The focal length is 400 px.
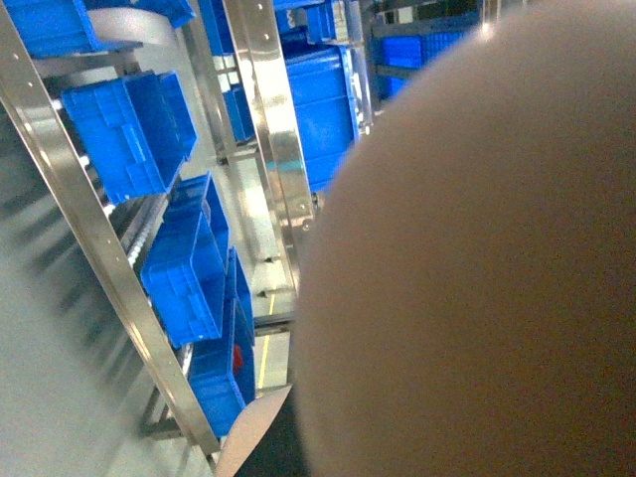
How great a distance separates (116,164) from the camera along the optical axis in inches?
44.25

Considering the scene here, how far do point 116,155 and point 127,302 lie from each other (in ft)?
1.455

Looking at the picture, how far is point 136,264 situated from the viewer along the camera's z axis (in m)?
1.292

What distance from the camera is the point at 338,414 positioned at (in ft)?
0.204

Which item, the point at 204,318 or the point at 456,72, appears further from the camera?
the point at 204,318

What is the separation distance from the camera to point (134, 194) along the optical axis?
45.83 inches

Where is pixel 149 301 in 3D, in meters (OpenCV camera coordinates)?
(-0.590, 0.202, 1.326)

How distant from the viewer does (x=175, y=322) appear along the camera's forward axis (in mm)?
1361

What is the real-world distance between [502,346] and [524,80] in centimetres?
3.6

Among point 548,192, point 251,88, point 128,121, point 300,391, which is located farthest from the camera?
point 128,121

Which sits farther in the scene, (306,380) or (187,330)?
(187,330)

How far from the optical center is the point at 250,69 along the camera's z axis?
85.1 centimetres

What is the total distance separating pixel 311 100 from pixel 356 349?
3.343ft

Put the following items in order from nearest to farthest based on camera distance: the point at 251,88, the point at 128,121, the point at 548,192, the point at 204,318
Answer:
the point at 548,192 < the point at 251,88 < the point at 128,121 < the point at 204,318

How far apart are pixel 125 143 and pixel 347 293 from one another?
4.000 feet

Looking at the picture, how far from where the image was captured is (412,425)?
53 millimetres

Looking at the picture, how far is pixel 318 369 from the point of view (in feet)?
0.214

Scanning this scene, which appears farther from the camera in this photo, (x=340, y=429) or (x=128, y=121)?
(x=128, y=121)

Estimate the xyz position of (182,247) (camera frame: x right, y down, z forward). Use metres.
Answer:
(-0.488, 0.022, 1.352)

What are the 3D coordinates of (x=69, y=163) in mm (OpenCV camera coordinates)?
(-657, -199, 1014)

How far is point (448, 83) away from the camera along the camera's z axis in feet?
0.205

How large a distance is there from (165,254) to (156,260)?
0.034m

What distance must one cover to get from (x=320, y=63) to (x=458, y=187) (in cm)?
100.7
